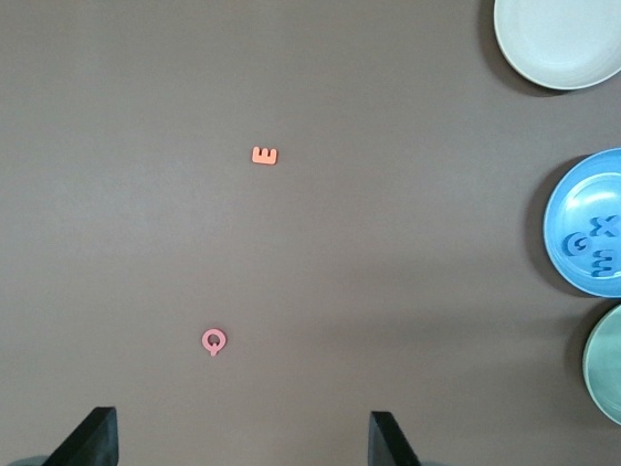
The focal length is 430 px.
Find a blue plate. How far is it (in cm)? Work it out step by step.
Pixel: (582, 214)
Edges: (582, 161), (582, 289)
Apparent size = 289 − 161 = 128 px
Real size ≈ 17.1 cm
Distance from the camera = focal length × real size ÷ apparent size = 430 × 17.1 ÷ 128 = 57.4 cm
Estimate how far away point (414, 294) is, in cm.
60.1
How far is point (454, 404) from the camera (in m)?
0.616
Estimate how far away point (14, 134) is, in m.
0.590
